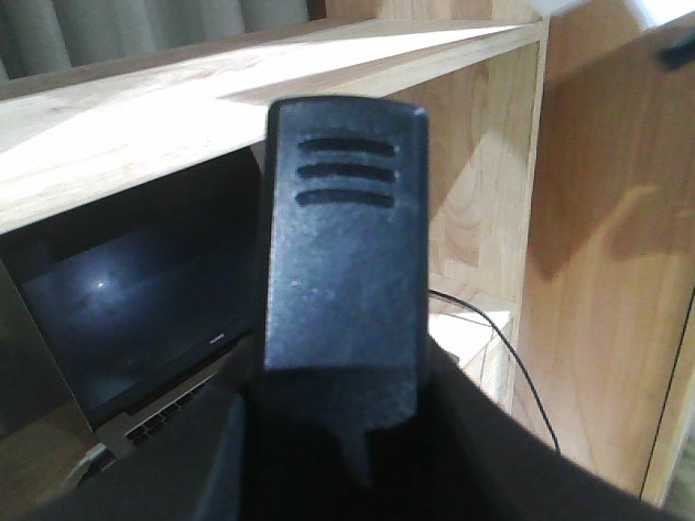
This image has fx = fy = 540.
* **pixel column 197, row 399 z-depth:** 9 cm
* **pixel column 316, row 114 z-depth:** 9 cm
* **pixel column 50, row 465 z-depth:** 52 cm
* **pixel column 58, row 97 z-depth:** 38 cm
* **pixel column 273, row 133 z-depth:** 9 cm
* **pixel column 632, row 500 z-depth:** 6 cm
